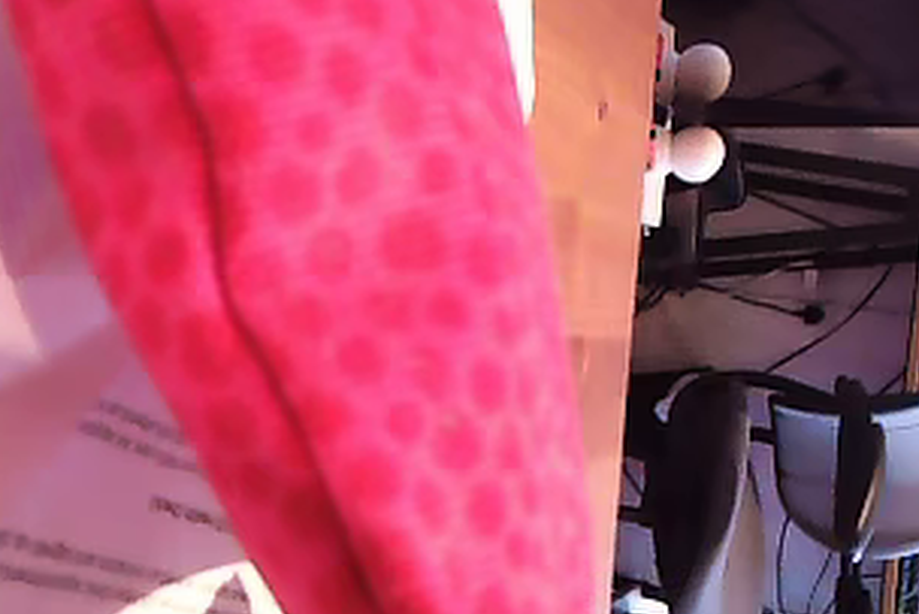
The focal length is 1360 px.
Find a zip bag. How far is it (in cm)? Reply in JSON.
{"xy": [303, 179], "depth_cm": 12.5}
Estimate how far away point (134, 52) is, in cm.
12.2
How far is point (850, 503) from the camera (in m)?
2.52
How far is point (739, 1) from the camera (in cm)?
273.3
